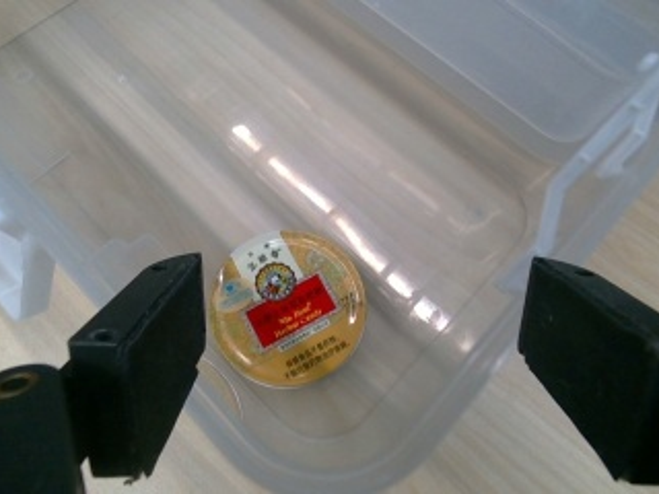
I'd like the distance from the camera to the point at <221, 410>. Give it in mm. 206 millimetres.
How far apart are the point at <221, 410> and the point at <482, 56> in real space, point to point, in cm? 25.6 centimetres.
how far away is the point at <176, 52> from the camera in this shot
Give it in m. 0.274 metres.
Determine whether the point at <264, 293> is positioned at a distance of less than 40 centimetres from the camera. Yes.
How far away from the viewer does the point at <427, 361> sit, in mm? 218 millimetres.
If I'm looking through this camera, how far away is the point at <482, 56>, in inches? 11.1 inches.
